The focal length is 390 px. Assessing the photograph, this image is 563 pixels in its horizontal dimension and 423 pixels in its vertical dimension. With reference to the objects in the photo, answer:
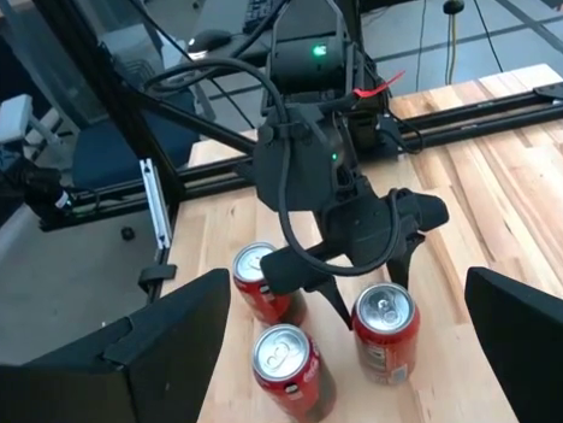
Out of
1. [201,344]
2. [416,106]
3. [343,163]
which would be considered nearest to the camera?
[201,344]

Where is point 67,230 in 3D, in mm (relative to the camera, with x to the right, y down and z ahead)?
(-1160, 106, 2226)

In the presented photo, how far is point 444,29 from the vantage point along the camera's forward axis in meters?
2.731

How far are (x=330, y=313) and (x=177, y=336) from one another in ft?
1.480

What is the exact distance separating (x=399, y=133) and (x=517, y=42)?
245.0cm

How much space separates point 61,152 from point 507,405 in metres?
2.906

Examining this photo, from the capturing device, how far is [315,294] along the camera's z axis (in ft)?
1.744

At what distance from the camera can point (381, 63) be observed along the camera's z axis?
2.607 m

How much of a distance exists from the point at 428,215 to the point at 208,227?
421mm

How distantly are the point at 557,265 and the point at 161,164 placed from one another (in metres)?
0.620

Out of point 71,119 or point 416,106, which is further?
point 71,119

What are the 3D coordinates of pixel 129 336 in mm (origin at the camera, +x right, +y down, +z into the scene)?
(-26, 21, 68)

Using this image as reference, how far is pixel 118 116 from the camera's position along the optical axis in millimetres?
619

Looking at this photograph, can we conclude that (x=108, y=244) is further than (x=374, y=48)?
No

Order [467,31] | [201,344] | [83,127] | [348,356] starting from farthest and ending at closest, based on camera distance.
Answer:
[467,31] → [83,127] → [348,356] → [201,344]

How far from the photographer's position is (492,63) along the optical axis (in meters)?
2.369

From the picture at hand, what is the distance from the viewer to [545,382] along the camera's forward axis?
0.071 metres

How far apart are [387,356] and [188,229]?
1.502 ft

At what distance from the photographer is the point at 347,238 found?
323 millimetres

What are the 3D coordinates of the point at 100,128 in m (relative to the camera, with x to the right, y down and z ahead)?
(-0.739, -0.341, 1.669)

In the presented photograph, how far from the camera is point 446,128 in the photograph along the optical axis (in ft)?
2.236

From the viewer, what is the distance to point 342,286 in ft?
1.737
